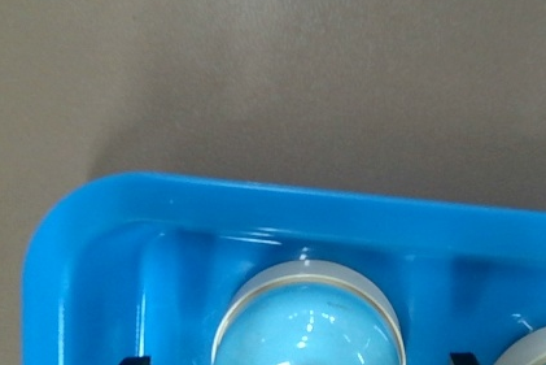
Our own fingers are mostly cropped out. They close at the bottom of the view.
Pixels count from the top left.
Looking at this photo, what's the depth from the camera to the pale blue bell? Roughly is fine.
13 cm
